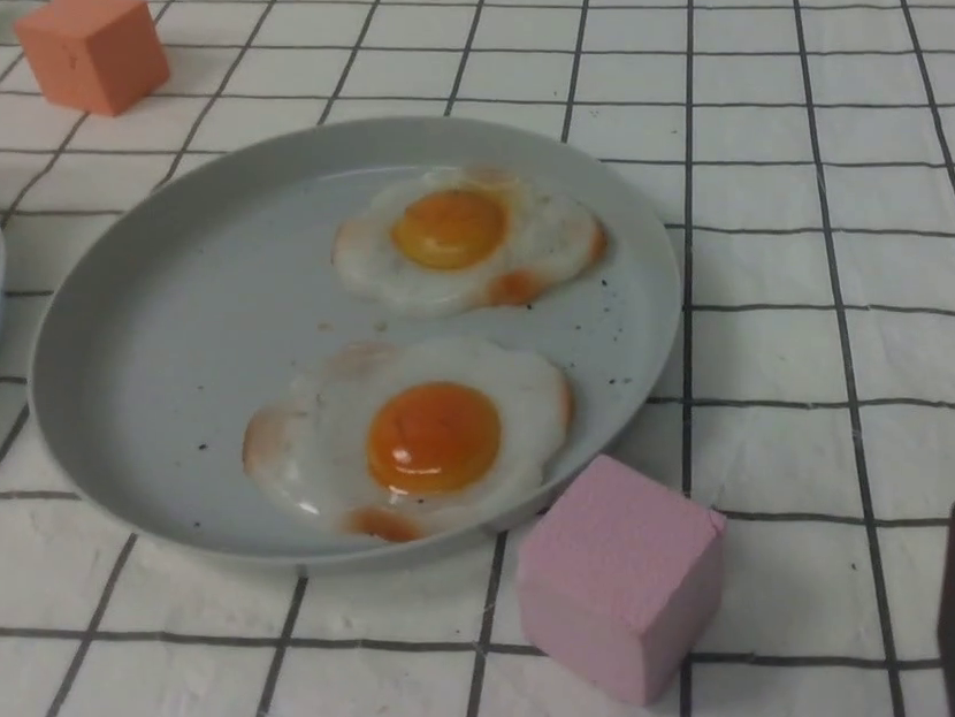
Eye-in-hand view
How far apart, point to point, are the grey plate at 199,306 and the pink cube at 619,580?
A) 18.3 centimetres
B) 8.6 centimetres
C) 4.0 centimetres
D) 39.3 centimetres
A) 18.3 centimetres
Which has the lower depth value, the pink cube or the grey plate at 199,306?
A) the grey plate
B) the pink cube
B) the pink cube
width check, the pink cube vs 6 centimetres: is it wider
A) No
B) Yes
A) No
